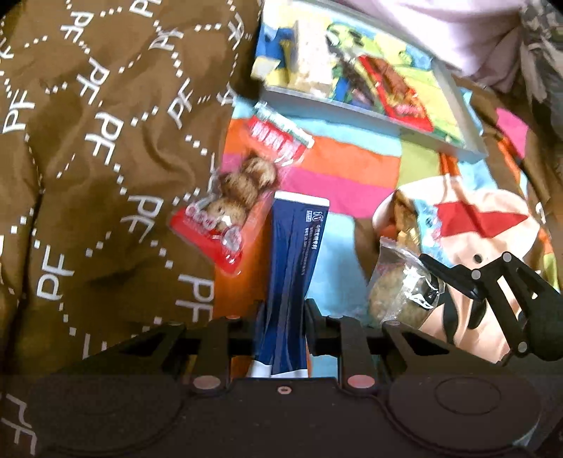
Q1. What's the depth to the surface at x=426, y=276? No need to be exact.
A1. 174 millimeters

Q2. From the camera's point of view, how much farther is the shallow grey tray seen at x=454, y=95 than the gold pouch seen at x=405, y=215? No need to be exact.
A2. 77 millimeters

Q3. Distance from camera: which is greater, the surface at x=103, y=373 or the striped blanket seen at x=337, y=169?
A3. The striped blanket seen at x=337, y=169

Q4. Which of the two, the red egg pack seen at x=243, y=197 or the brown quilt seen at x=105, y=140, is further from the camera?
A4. The red egg pack

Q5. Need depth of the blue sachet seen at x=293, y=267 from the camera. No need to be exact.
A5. 157 millimeters

